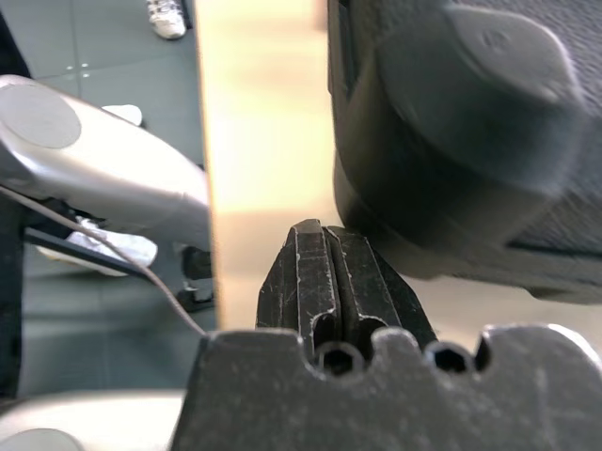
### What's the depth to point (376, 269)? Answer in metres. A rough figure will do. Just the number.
0.08

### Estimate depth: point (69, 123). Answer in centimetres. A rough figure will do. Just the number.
29

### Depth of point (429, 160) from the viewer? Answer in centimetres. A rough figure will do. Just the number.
8

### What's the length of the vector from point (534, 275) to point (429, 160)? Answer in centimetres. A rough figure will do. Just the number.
4

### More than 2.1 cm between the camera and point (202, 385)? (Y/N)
Y.

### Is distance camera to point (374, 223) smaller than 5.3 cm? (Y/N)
N.

